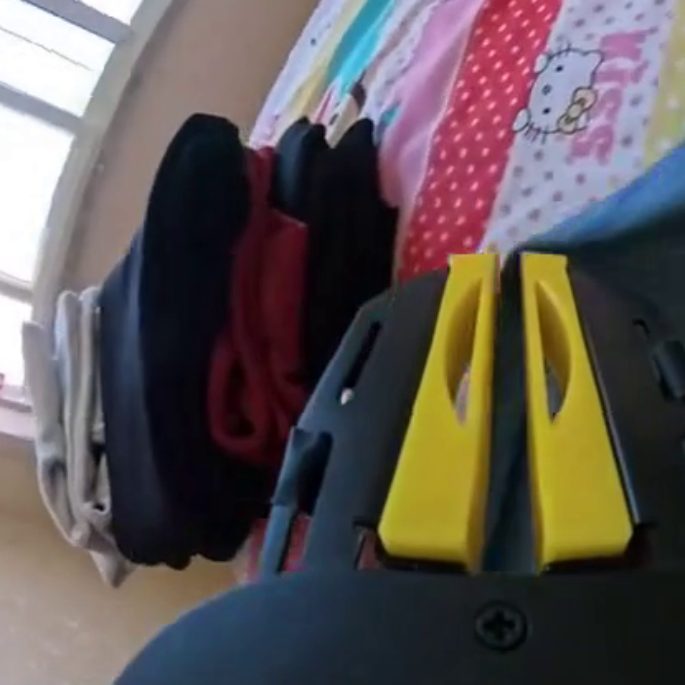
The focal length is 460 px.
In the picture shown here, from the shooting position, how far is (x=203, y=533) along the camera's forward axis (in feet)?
1.132

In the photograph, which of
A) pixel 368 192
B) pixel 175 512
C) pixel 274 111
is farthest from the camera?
pixel 274 111

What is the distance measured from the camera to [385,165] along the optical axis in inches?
19.06

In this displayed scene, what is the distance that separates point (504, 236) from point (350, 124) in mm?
315

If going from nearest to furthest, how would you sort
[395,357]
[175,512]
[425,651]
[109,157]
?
1. [425,651]
2. [395,357]
3. [175,512]
4. [109,157]

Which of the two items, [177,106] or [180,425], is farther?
[177,106]

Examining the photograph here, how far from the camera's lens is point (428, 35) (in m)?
0.459

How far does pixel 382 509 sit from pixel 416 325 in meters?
0.039

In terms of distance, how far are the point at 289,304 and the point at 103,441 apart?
11.41 inches

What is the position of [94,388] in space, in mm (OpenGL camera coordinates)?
(-292, -59, -525)

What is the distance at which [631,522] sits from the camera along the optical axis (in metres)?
0.056

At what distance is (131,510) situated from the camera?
0.412 m

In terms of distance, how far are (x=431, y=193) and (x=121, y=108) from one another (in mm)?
1203

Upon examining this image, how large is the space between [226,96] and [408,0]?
0.925m

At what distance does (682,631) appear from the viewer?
0.039 meters

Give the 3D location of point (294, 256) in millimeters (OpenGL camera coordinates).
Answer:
(-41, 69, -387)

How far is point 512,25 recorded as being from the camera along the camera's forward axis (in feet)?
1.145

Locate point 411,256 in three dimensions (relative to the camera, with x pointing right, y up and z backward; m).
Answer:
(0.062, 0.079, -0.420)

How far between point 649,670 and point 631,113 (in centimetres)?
32.6

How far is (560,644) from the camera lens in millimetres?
43

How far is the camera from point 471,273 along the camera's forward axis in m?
0.105

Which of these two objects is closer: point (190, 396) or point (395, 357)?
point (395, 357)

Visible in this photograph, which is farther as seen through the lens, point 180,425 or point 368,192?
point 368,192
